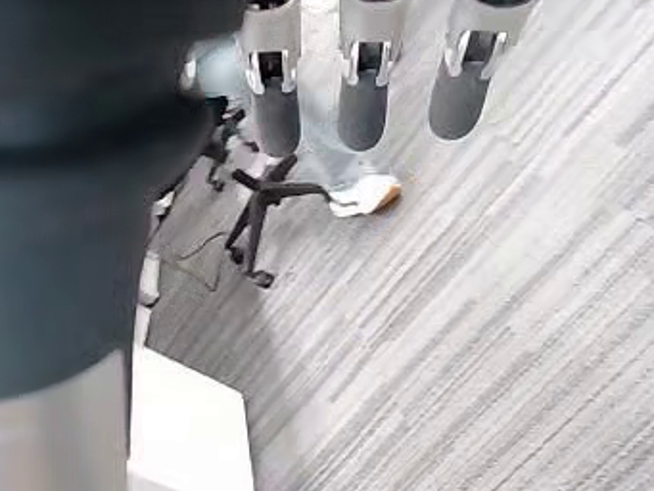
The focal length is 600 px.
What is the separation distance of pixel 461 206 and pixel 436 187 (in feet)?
0.36

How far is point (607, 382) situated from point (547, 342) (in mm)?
128

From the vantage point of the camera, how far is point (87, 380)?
65 millimetres

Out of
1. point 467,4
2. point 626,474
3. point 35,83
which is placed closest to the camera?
point 35,83

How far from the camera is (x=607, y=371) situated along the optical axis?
1033 millimetres

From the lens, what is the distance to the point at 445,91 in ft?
0.60

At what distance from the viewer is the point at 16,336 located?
0.06m

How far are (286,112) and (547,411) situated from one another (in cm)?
101.5

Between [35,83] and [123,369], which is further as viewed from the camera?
[123,369]

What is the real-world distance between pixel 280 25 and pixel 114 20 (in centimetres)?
10.3

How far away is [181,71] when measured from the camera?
63mm

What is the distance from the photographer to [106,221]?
5.8 cm

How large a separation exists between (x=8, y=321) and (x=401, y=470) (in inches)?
50.04

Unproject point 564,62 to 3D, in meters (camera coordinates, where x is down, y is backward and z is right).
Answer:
(-0.371, -1.389, 0.480)

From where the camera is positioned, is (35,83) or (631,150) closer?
(35,83)

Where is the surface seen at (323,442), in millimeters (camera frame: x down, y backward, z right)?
(470, -1422, -9)

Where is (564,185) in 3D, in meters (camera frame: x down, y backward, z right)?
(-0.109, -1.253, 0.443)

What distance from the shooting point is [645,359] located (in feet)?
3.28

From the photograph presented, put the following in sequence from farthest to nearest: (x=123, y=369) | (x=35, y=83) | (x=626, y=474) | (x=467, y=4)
(x=626, y=474)
(x=467, y=4)
(x=123, y=369)
(x=35, y=83)

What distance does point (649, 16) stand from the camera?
1.29m

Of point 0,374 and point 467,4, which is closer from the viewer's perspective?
point 0,374

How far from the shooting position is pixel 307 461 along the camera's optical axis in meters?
1.43

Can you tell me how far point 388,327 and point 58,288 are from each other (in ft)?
4.55
